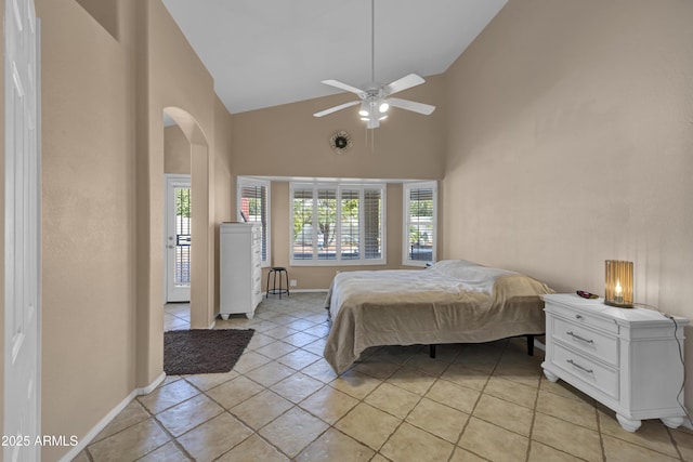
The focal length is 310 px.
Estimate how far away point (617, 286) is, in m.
2.27
